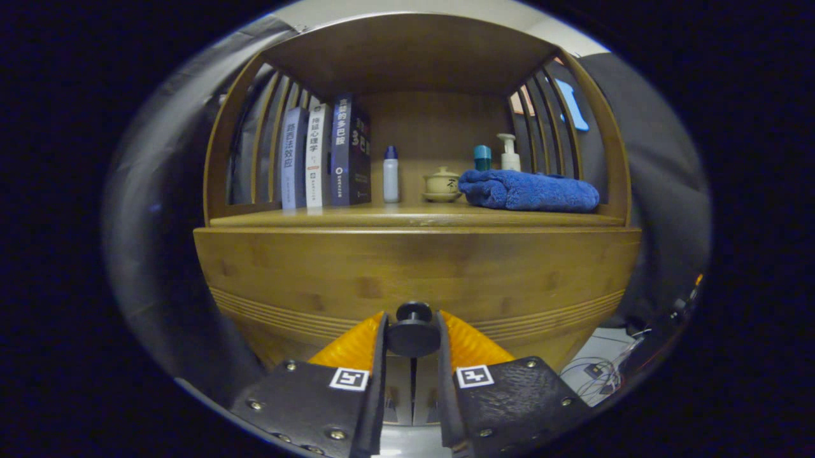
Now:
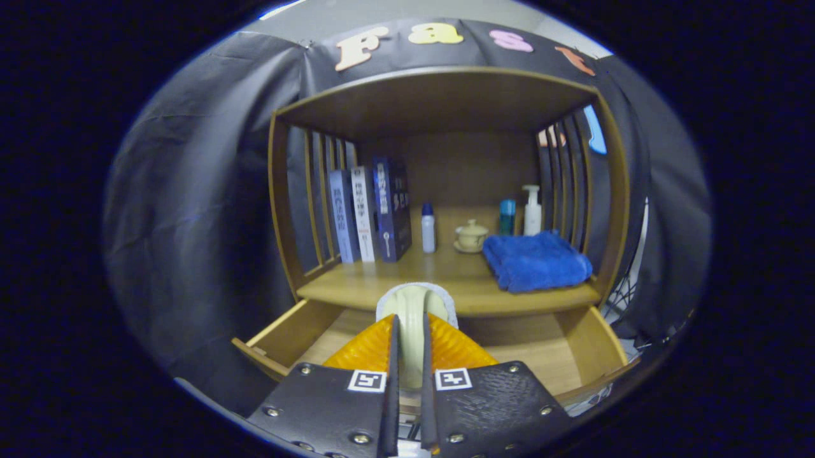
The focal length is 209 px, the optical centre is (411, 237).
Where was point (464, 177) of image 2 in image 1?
[430, 134]
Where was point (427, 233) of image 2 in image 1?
[390, 178]
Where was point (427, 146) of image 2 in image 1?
[397, 108]
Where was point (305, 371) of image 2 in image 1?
on the gripper
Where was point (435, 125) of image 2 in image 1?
[408, 87]
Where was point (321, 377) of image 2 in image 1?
on the gripper
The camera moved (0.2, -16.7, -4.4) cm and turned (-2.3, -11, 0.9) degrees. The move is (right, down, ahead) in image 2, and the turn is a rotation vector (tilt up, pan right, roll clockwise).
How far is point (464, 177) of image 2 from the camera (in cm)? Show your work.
In image 1: (430, 134)
Lens distortion: too large to triangulate
Depth by eye ≈ 53.4 cm
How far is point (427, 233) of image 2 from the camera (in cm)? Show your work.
In image 1: (390, 178)
Lens distortion: too large to triangulate
Depth by eye ≈ 50.4 cm
